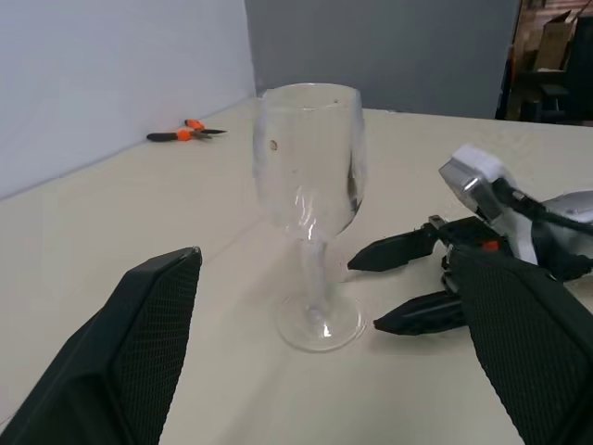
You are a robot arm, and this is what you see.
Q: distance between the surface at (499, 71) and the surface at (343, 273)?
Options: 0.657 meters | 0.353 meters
0.657 meters

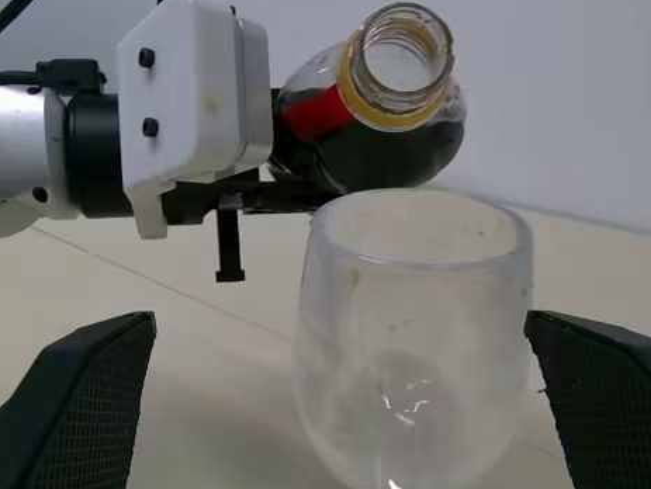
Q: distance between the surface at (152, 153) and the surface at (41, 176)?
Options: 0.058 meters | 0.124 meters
0.058 meters

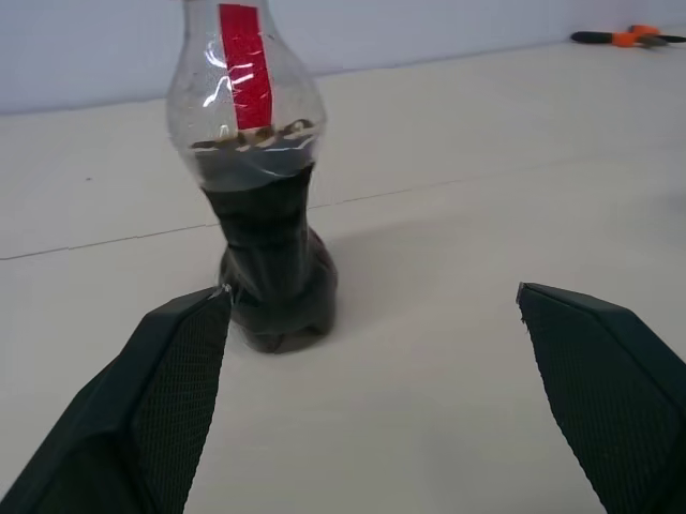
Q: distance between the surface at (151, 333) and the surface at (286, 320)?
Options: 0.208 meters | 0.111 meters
0.111 meters

